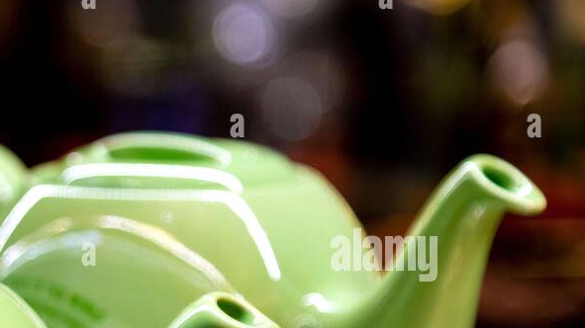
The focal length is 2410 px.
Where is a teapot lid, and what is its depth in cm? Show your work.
Location: (174, 159)
Edge pixels: (66, 157), (293, 162)
Size in the image = sqrt((293 - 66)^2 + (162 - 157)^2) = 227 px
Physical size: about 7.8 cm
Distance = focal length * physical size / size in the image = 2410 * 7.8 / 227 = 82.8 cm
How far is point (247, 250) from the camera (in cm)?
78.6
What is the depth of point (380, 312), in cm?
78.7
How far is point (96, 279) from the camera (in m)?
0.788
